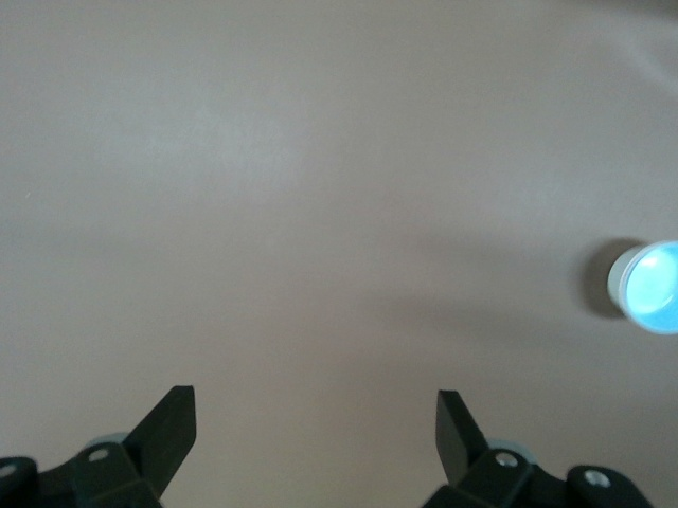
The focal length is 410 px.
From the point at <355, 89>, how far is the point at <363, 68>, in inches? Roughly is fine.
1
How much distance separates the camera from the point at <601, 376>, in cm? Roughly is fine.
59
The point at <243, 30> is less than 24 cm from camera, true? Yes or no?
no
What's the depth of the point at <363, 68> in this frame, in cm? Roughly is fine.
54
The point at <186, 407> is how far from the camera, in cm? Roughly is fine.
14
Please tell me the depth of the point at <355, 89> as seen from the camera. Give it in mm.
547
